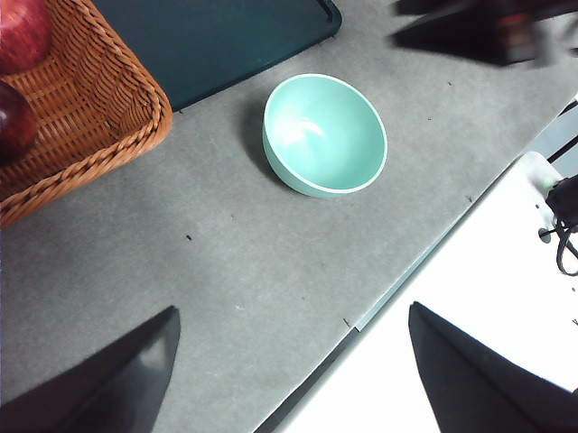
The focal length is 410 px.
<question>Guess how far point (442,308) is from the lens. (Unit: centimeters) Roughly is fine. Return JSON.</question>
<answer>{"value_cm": 41}</answer>
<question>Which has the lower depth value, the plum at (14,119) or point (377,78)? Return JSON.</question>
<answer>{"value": "plum at (14,119)"}</answer>
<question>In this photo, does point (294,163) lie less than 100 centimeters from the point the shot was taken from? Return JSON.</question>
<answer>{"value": true}</answer>
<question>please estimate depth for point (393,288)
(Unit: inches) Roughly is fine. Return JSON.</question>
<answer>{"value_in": 16}</answer>
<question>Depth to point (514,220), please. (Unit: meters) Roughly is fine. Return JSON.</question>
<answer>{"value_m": 0.48}</answer>
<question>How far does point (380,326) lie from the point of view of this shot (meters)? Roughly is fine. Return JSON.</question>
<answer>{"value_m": 0.38}</answer>
